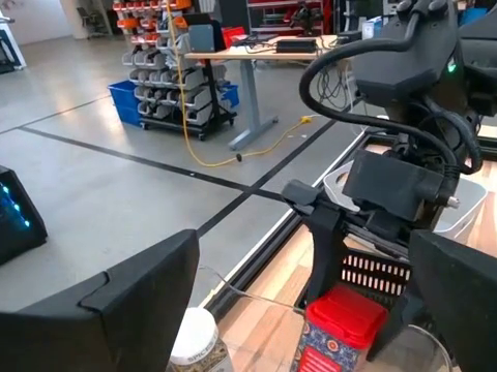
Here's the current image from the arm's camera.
Measured horizontally, which is nearer the left border of the photo: the small spice jar at column 201, row 355 or the red-lidded jar at column 346, row 316?
Answer:
the small spice jar
If the small spice jar at column 201, row 355 slid steadily rightward across the picture while the red-lidded jar at column 346, row 316 stayed put, would their side-to-side gap shrink at first?
Answer:
yes
